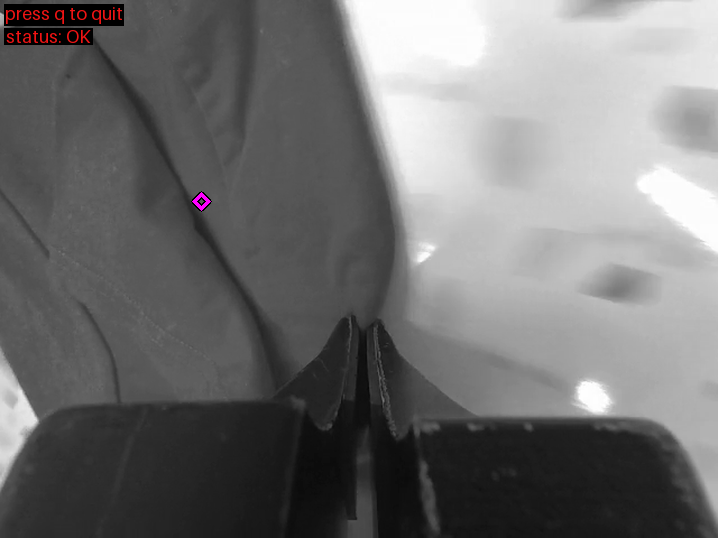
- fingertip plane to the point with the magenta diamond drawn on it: 4.4 cm.
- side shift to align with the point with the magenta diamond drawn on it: Left: 6.1 cm.
